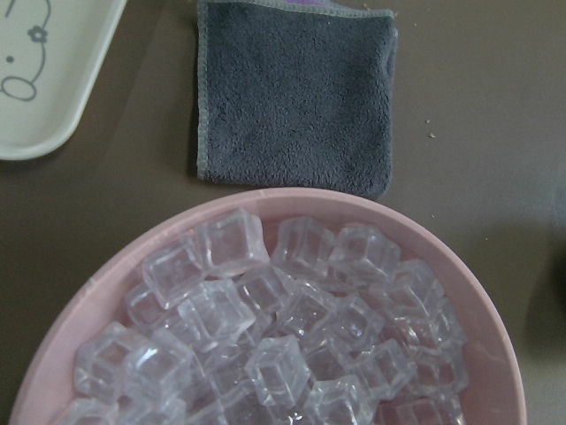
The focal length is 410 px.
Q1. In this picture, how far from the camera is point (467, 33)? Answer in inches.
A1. approximately 11.8in

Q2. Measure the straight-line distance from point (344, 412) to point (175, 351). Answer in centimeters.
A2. approximately 8.5cm

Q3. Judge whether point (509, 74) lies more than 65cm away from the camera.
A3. no

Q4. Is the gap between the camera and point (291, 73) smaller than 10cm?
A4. no

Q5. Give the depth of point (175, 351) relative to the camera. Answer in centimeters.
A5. approximately 17.5cm

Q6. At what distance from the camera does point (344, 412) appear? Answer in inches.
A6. approximately 7.6in

